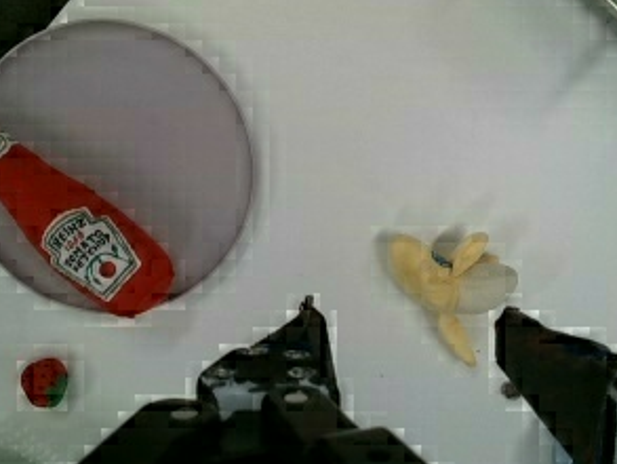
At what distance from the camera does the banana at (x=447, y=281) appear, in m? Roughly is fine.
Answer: 0.57
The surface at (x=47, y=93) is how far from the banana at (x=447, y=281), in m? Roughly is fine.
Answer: 0.38
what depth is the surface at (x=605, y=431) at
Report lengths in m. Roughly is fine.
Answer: 0.13
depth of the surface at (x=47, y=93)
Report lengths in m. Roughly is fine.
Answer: 0.55
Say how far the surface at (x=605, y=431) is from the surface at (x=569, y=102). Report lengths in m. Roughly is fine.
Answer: 0.51
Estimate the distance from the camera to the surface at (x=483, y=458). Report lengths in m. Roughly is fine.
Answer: 0.59
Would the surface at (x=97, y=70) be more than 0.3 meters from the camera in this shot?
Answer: Yes.
